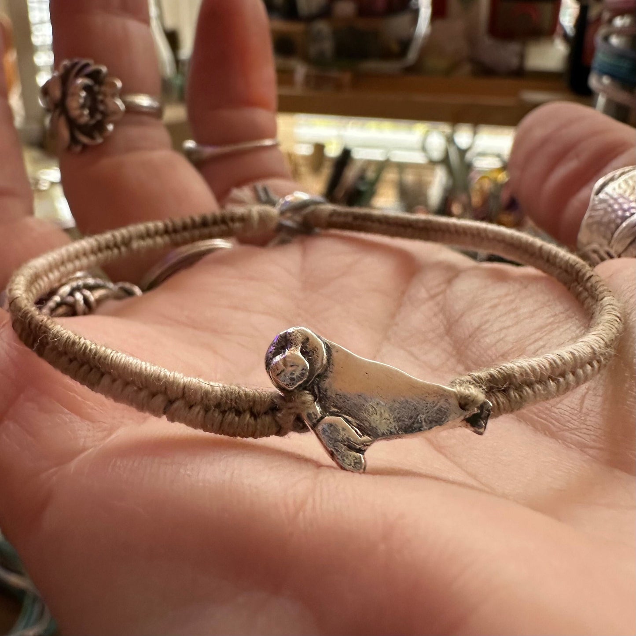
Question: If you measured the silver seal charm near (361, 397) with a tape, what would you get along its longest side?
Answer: 2.3 centimetres.

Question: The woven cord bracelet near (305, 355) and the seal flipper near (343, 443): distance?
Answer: 0.9 centimetres.

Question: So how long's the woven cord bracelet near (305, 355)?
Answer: 6.1 centimetres.

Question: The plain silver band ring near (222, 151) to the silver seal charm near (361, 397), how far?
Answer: 7.9 centimetres.

